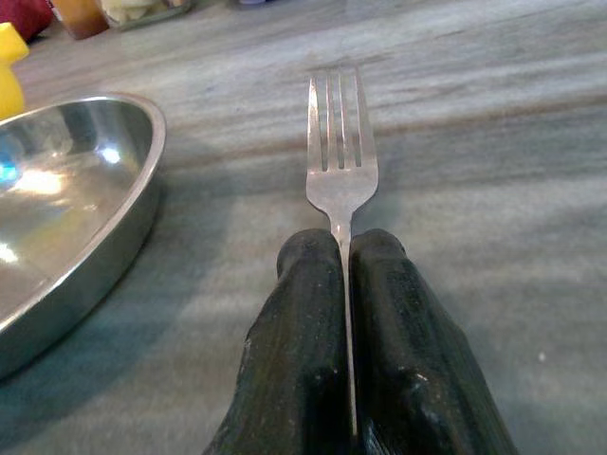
> The steel fork — depth?
146mm
